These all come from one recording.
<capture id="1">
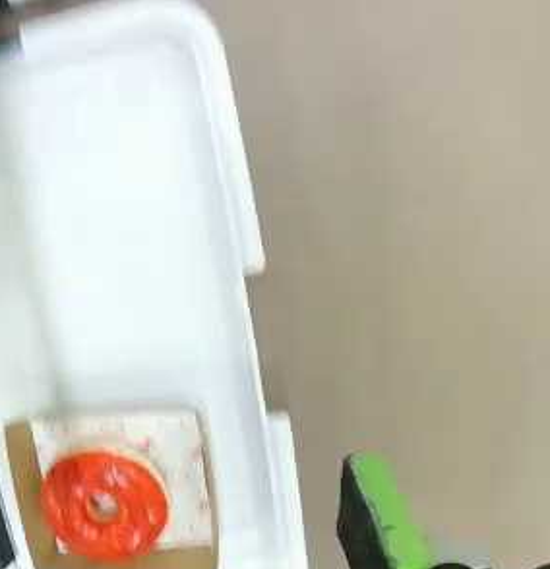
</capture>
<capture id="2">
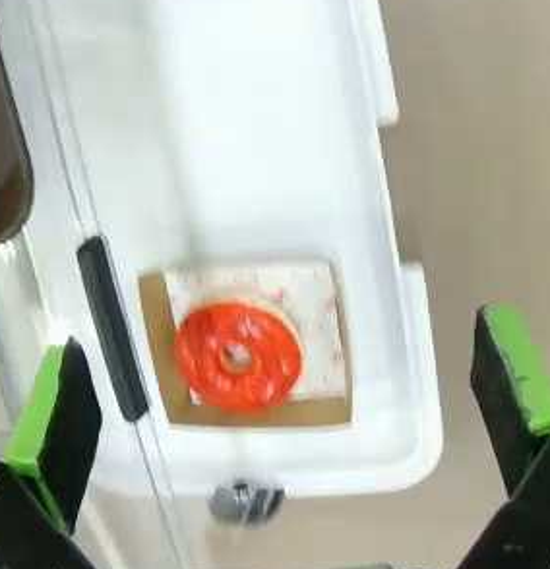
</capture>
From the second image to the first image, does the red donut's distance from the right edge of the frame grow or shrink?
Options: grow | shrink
grow
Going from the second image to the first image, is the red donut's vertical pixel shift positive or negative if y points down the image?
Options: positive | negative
positive
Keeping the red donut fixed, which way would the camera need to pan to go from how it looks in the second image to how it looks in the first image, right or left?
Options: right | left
right
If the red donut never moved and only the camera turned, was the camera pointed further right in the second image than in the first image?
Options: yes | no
no
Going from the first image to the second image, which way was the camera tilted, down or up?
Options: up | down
down
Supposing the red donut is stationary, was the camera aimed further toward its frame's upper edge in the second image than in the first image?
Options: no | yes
no
